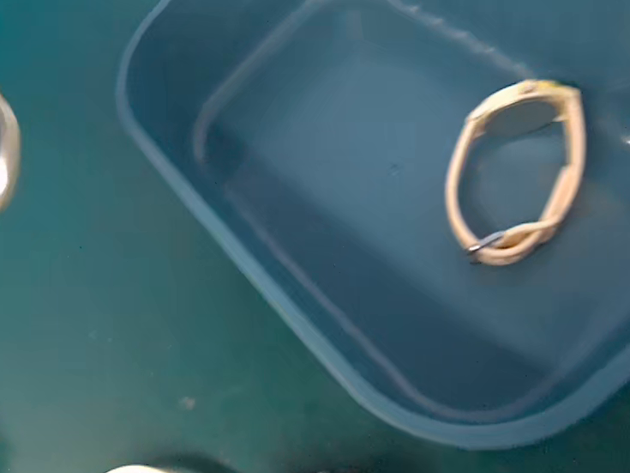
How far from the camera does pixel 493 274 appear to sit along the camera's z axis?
0.866 feet

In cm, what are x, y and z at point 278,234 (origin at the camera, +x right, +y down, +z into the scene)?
(-2.1, 0.0, 29.5)

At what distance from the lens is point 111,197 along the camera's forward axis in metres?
0.335

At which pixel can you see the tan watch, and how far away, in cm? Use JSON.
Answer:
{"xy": [523, 176], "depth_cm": 27.8}

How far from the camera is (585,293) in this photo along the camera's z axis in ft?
0.829

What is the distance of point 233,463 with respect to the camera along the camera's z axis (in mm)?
254

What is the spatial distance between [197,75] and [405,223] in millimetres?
128

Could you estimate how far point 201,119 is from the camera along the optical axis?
0.316m

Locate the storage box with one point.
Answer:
[159, 132]

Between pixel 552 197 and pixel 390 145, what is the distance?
0.073 m

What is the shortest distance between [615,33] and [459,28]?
74 mm

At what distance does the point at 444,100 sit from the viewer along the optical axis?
0.994 ft

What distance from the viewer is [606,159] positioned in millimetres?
272

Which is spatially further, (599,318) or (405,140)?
(405,140)

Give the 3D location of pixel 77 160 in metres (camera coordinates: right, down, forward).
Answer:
(-0.154, -0.047, 0.354)

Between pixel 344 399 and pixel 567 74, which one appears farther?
pixel 567 74

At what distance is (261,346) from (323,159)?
9.5cm

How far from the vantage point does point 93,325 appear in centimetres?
30.1

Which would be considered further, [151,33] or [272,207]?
[272,207]
